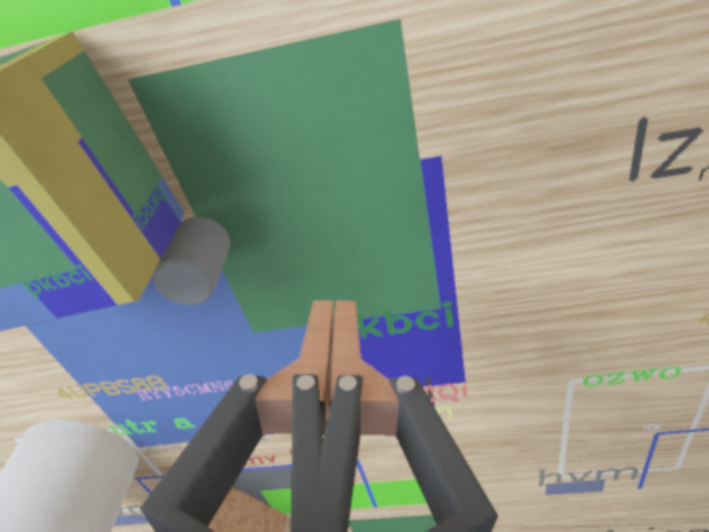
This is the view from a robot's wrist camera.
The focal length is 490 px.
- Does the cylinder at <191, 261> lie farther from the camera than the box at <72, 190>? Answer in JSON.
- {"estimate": true}
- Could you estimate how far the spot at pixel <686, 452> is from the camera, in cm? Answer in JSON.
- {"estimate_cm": 28.9}
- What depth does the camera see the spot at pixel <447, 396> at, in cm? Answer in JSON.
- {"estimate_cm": 26.0}
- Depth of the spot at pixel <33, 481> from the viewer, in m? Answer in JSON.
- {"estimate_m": 0.255}
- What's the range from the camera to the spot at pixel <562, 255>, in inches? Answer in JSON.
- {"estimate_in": 7.8}
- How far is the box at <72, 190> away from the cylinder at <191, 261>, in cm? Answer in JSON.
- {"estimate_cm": 4.6}
